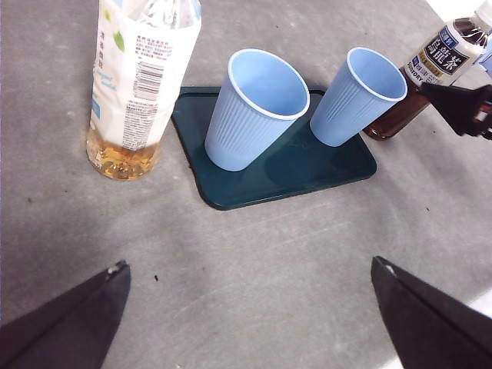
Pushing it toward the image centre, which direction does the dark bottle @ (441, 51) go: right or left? left
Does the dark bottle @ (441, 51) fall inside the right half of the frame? yes
